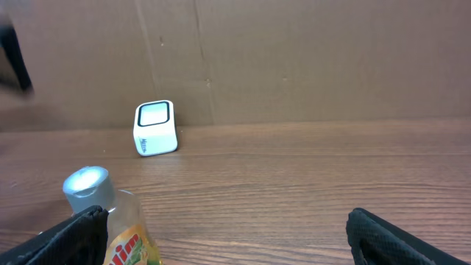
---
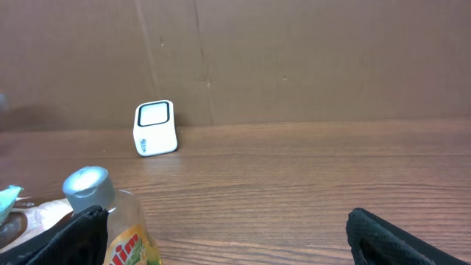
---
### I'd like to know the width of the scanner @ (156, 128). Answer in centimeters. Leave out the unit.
9

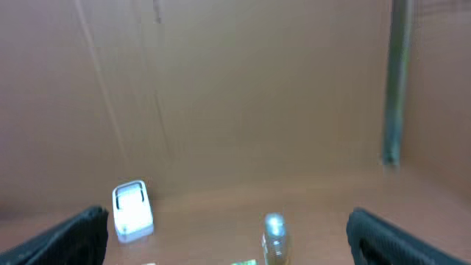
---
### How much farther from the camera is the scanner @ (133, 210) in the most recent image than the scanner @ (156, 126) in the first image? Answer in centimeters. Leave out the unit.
11

